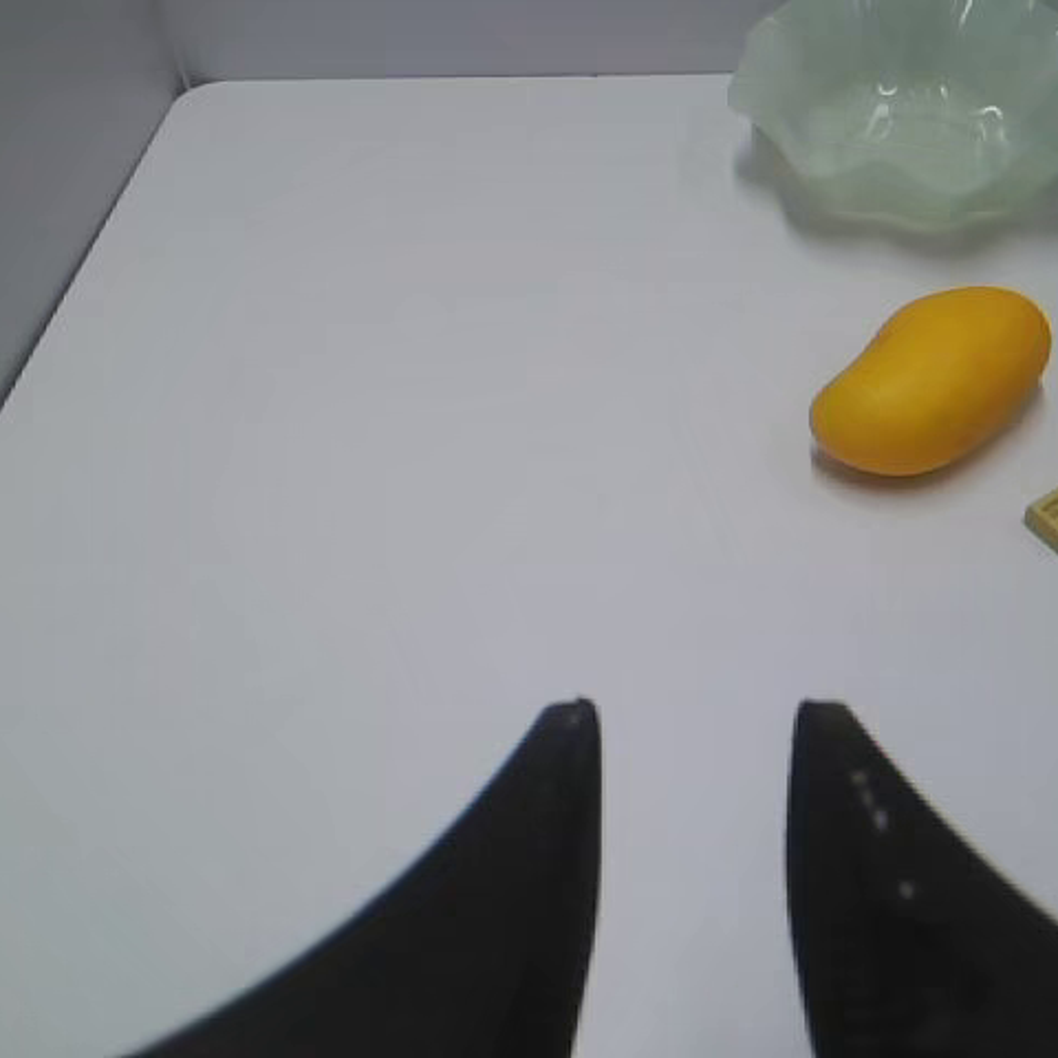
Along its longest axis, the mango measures 10.4cm.
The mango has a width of 6.4cm.
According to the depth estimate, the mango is 43.7cm from the camera.
